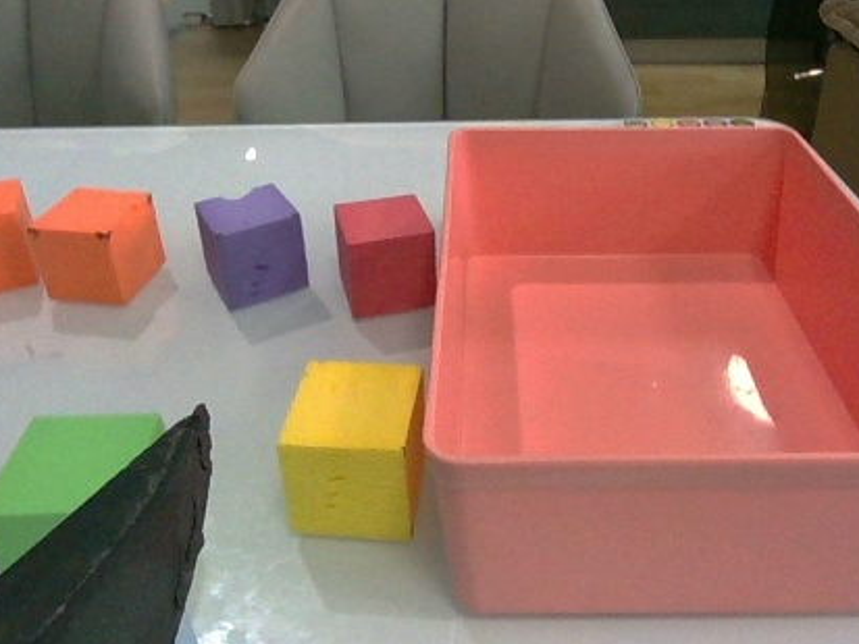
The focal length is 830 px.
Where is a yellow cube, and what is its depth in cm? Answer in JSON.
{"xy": [352, 445], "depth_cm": 37.6}
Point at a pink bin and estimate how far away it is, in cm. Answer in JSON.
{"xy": [681, 530], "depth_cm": 33.1}
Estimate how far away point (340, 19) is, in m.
1.038
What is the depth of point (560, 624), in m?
0.369
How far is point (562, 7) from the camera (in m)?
1.011
